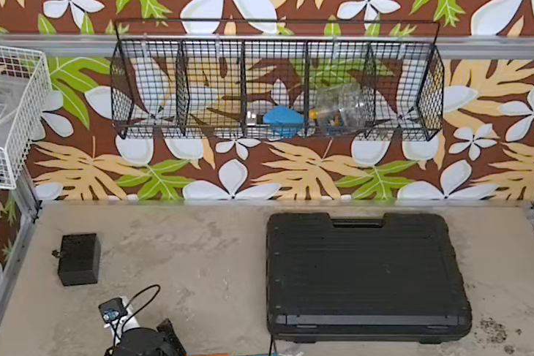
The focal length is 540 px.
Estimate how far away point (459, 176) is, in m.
1.216
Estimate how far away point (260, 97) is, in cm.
101.4
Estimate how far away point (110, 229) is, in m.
1.191
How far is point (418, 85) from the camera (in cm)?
99.4
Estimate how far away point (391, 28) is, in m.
0.945
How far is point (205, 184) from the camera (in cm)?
124.0
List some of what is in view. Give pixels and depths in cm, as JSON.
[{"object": "small black box", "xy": [78, 255], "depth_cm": 108.7}, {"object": "black wire basket", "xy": [197, 78], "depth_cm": 98.1}, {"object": "blue object in basket", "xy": [284, 120], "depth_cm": 96.4}, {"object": "black plastic tool case", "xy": [394, 276], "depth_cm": 100.8}]
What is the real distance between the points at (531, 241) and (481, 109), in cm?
32.6
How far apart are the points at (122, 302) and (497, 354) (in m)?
0.686
